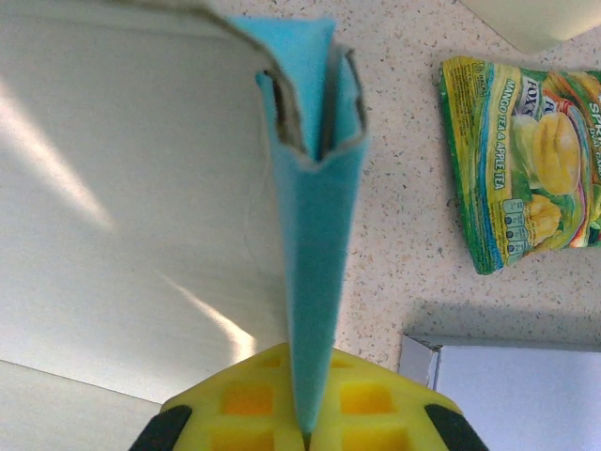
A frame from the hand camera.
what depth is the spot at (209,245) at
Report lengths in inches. Its depth is about 7.6 inches.
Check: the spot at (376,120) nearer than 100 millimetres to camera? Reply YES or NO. NO
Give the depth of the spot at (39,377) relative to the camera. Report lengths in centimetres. That's 17.3 centimetres.
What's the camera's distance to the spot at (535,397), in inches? That's 8.9 inches.
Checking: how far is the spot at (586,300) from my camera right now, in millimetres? 280 millimetres.
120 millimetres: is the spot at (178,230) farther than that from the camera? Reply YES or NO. YES
